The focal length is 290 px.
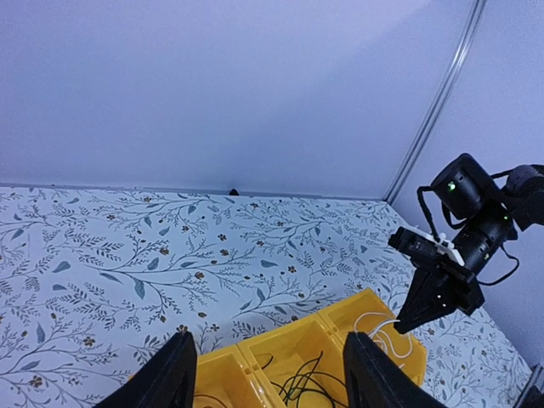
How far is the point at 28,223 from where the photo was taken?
38.7 cm

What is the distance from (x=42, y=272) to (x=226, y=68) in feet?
1.577

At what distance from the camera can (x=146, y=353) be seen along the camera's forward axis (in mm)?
307

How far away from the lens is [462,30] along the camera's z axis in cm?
64.7

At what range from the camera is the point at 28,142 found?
0.429m

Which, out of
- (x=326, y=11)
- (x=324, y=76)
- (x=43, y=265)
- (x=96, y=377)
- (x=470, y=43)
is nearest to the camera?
(x=96, y=377)

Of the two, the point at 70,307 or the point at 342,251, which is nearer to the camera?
the point at 70,307

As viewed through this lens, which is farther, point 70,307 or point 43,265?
point 43,265

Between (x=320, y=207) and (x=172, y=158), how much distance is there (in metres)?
0.389

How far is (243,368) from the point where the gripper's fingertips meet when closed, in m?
0.206

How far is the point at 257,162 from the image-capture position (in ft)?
2.224

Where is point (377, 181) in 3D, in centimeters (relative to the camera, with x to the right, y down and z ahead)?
(35.1, -6.0, 89.3)

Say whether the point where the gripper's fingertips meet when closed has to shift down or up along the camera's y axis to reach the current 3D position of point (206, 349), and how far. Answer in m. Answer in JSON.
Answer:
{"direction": "down", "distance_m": 0.145}

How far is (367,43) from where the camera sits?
588 millimetres

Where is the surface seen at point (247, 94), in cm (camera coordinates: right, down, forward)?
(-4.4, -21.5, 56.7)

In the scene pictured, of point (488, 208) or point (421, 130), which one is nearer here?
point (488, 208)

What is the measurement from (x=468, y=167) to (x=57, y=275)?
0.576m

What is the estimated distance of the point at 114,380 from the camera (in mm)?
261

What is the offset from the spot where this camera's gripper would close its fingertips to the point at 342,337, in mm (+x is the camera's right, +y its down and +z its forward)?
(91, 119, 232)

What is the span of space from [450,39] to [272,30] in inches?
22.51

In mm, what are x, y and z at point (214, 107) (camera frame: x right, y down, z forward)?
(-110, -186, 558)

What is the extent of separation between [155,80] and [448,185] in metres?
0.505

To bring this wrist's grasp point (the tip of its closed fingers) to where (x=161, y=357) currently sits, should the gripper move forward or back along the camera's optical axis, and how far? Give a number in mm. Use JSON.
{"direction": "back", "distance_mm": 20}

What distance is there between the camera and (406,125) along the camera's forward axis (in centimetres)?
79.5

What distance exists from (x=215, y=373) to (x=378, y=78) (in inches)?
28.02

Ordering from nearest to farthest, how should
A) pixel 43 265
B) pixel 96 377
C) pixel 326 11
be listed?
pixel 96 377
pixel 43 265
pixel 326 11

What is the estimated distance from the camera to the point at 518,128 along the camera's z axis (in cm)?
55.9
